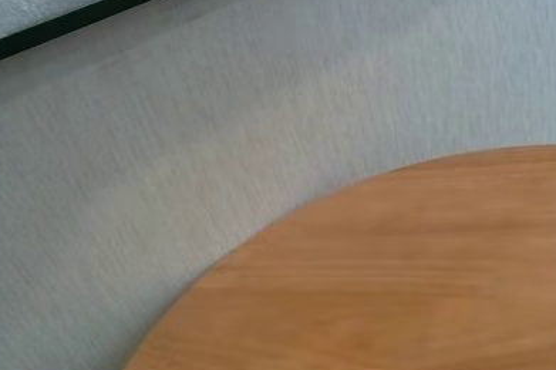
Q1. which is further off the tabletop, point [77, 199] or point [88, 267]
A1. point [77, 199]

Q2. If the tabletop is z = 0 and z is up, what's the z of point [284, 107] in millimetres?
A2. 102

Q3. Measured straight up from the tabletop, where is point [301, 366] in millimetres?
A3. 0

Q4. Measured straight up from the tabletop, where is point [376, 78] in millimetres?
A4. 78

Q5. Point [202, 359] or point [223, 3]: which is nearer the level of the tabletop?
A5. point [202, 359]

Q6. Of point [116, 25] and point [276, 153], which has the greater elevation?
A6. point [116, 25]

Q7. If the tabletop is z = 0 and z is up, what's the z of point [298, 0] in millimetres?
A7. 186

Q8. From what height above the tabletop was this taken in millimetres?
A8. 293

